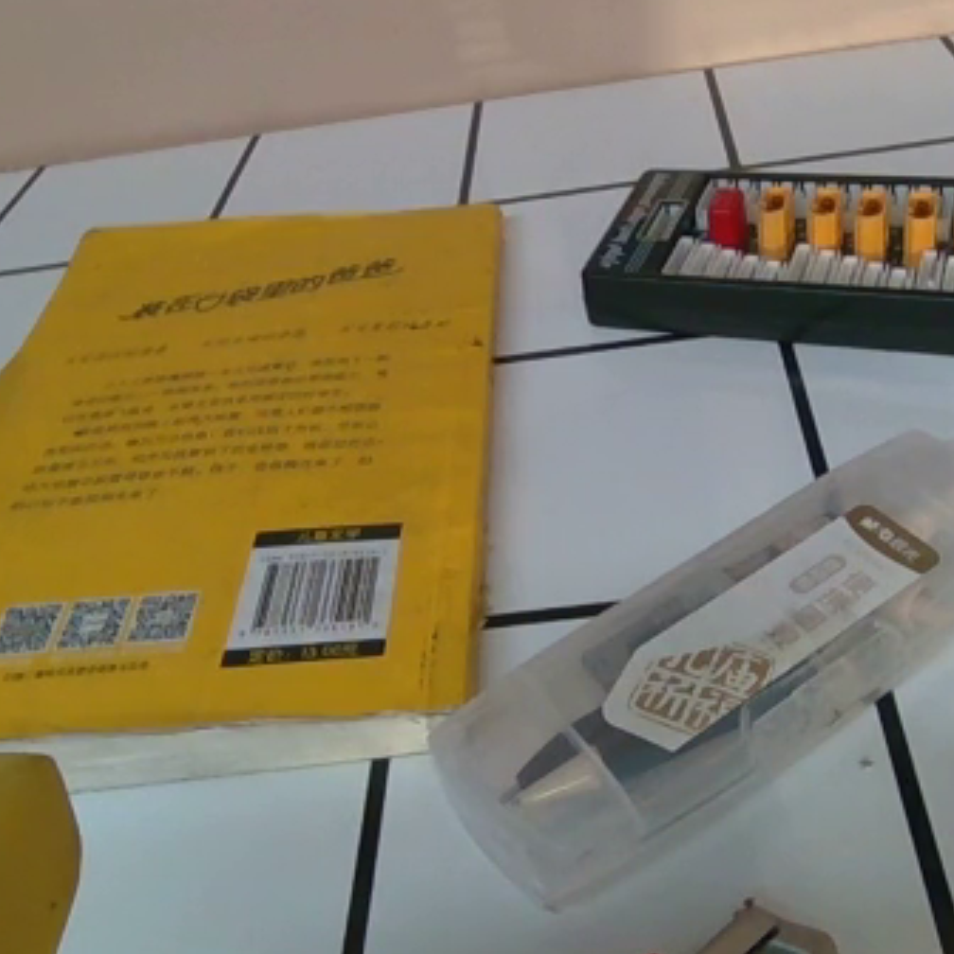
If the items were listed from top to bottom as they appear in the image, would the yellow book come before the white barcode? Yes.
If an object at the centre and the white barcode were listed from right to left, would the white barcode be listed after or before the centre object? After.
